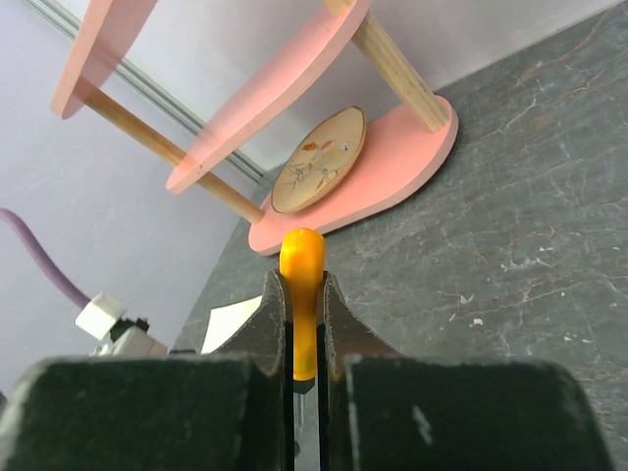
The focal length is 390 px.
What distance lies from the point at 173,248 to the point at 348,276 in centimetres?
50.5

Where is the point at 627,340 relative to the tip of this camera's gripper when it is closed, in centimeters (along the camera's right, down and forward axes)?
(18.9, 4.3, 7.6)

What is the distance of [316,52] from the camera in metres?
0.347

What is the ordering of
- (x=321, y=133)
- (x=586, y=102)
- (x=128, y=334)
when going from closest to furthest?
(x=128, y=334)
(x=586, y=102)
(x=321, y=133)

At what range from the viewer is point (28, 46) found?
70.2cm

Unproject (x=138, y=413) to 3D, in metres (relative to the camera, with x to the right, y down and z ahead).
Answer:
(-0.014, 0.014, 0.031)

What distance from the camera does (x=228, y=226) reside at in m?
0.904

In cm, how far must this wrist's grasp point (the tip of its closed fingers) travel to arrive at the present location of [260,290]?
45.8

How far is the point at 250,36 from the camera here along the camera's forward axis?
0.639m

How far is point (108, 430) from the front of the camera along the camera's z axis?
0.099ft

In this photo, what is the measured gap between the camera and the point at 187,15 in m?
0.644

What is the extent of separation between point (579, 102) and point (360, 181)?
24.3 centimetres

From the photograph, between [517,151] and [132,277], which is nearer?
[517,151]

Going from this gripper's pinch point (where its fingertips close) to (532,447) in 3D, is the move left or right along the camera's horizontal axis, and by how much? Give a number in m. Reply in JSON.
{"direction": "right", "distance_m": 0.020}

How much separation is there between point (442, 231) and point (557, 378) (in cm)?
36.8

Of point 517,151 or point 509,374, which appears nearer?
point 509,374

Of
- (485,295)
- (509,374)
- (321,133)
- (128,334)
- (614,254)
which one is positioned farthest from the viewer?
(321,133)

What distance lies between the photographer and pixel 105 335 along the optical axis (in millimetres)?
215

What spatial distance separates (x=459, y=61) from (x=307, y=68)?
0.916 ft

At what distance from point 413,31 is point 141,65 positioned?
567 millimetres

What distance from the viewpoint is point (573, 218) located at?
11.47 inches

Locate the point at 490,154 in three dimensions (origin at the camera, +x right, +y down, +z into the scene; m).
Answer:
(0.185, -0.085, 0.396)

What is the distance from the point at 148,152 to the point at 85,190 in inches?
5.96

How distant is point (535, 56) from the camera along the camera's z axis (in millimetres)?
430

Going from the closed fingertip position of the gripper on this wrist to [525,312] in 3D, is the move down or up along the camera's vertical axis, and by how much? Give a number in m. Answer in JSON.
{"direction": "down", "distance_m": 0.038}

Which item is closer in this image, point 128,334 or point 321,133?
point 128,334

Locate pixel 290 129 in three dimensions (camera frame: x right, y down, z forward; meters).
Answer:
(-0.045, -0.224, 0.804)
